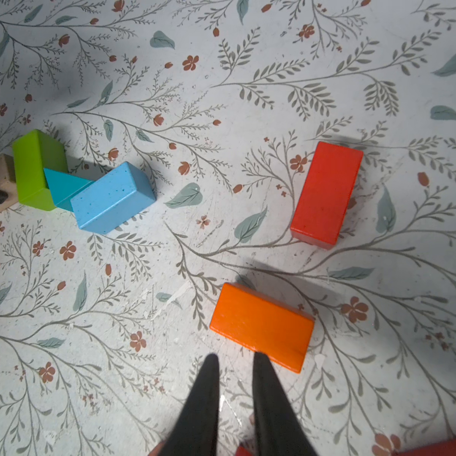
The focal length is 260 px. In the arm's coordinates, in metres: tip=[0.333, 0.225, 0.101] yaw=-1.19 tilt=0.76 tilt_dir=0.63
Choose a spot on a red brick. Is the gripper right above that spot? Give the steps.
Red brick: pixel (325, 193)
Where the gripper would land: (263, 342)
Error right in the picture ~ 0.041 m
Error up in the picture ~ 0.085 m
Picture right, in the arm's axes = (cos(yaw), sin(yaw)) = (cos(-1.19), sin(-1.19)) = (0.372, -0.928)
Picture up, in the arm's axes = (-sin(yaw), cos(yaw)) = (0.928, 0.372)
Move = error right * picture right + error up * picture up = 0.041 * (0.372, -0.928) + 0.085 * (0.928, 0.372) = (0.094, -0.006) m
Target = tip + move = (0.333, 0.225) + (0.094, -0.006) = (0.427, 0.219) m
Distance to move = sqrt(0.094**2 + (-0.006)**2) = 0.094 m
Lined up (within 0.02 m)? 0.094 >= 0.02, so no
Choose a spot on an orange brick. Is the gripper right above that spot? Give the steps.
Orange brick: pixel (260, 328)
Where the gripper would land: (263, 342)
Error right in the picture ~ -0.001 m
Error up in the picture ~ 0.007 m
Picture right, in the arm's axes = (cos(yaw), sin(yaw)) = (cos(-1.19), sin(-1.19)) = (0.372, -0.928)
Picture up, in the arm's axes = (-sin(yaw), cos(yaw)) = (0.928, 0.372)
Move = error right * picture right + error up * picture up = -0.001 * (0.372, -0.928) + 0.007 * (0.928, 0.372) = (0.006, 0.004) m
Target = tip + move = (0.333, 0.225) + (0.006, 0.004) = (0.339, 0.229) m
Distance to move = sqrt(0.006**2 + 0.004**2) = 0.007 m
Lined up (within 0.02 m)? 0.007 < 0.02, so yes
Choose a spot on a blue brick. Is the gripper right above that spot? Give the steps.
Blue brick: pixel (112, 198)
Where the gripper would land: (263, 342)
Error right in the picture ~ -0.117 m
Error up in the picture ~ 0.093 m
Picture right, in the arm's axes = (cos(yaw), sin(yaw)) = (cos(-1.19), sin(-1.19)) = (0.372, -0.928)
Picture up, in the arm's axes = (-sin(yaw), cos(yaw)) = (0.928, 0.372)
Move = error right * picture right + error up * picture up = -0.117 * (0.372, -0.928) + 0.093 * (0.928, 0.372) = (0.043, 0.143) m
Target = tip + move = (0.333, 0.225) + (0.043, 0.143) = (0.376, 0.368) m
Distance to move = sqrt(0.043**2 + 0.143**2) = 0.149 m
Lined up (within 0.02 m)? 0.149 >= 0.02, so no
